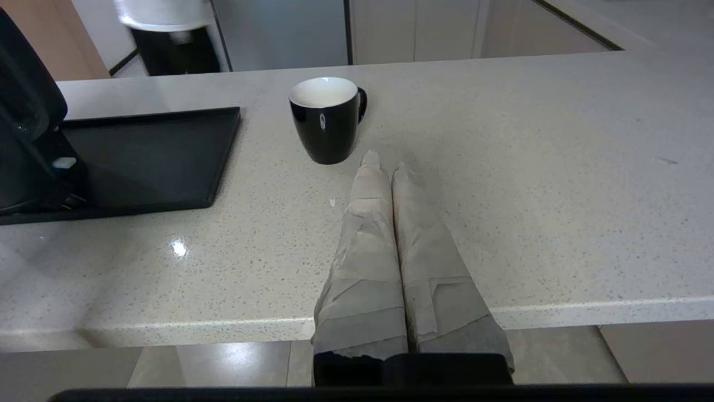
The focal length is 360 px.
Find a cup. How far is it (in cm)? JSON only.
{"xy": [327, 118], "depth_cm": 44.1}
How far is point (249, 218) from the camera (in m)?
0.435
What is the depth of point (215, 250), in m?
0.399
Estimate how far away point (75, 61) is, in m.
2.430
